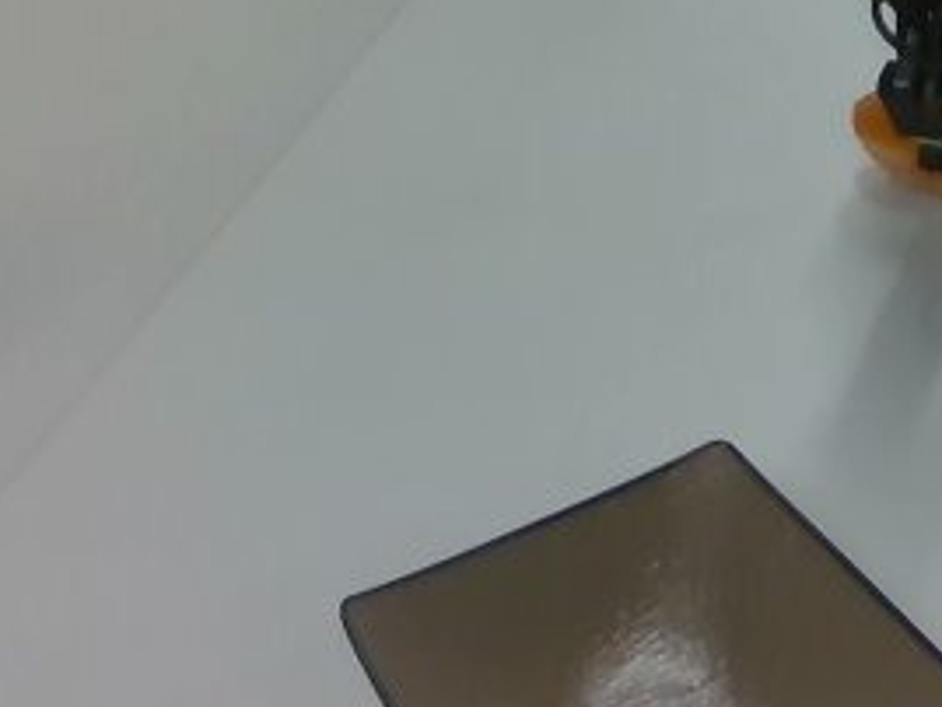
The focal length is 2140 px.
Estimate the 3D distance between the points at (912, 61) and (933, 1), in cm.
3.5
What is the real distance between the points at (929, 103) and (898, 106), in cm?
1.8
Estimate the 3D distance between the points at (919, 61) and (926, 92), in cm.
1.9
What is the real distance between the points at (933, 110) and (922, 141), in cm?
5.4
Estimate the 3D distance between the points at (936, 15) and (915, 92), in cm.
4.4
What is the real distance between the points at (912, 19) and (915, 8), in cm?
0.8
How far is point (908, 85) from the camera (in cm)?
115.4
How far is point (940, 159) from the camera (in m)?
1.227
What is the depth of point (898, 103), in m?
1.170
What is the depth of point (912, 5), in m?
1.150
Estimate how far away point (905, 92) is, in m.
1.158
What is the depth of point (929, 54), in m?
1.166
